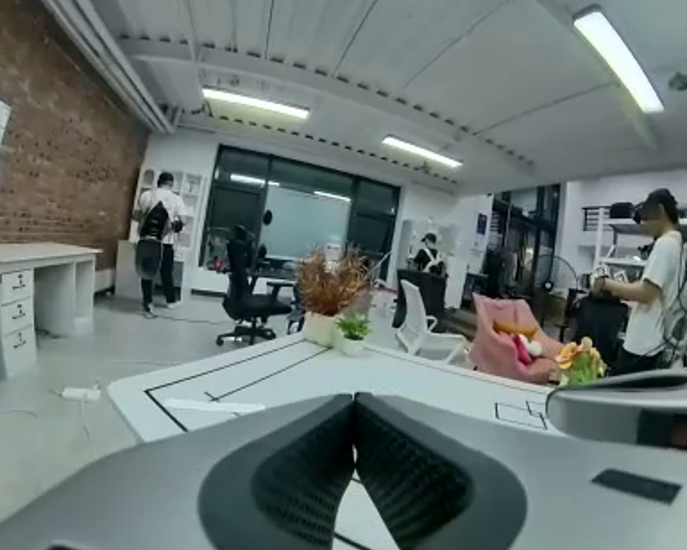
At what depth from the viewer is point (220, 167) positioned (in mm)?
4014

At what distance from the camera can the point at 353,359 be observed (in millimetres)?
629

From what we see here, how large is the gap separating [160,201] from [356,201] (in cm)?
310.7

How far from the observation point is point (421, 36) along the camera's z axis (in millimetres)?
1678

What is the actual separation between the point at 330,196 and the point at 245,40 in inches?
111.46

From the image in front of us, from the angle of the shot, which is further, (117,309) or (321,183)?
(321,183)

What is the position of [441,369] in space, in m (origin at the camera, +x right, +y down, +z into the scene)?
(0.238, 0.234, 0.625)

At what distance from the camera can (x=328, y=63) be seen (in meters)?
2.248

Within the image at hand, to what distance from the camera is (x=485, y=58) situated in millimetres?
1723

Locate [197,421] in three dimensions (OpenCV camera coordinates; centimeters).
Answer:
(-19.1, 19.5, 31.0)

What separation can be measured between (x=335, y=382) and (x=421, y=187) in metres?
4.779

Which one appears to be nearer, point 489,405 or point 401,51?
point 489,405

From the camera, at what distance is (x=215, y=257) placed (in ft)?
13.883

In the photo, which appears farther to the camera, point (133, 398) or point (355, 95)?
point (355, 95)

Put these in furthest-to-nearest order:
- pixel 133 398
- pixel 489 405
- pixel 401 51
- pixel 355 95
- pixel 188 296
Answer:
pixel 188 296 > pixel 355 95 > pixel 401 51 > pixel 489 405 > pixel 133 398

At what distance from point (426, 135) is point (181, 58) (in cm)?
313.2

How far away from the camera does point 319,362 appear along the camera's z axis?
57.9 centimetres

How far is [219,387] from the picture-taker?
0.402m

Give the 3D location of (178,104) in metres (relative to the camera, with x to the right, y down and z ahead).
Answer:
(-2.515, -2.547, 3.290)

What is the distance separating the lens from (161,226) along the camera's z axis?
259.6 cm

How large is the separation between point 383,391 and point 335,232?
14.147 ft

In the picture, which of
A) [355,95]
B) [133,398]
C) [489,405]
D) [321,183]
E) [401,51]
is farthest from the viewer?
[321,183]

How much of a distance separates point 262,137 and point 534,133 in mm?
3887
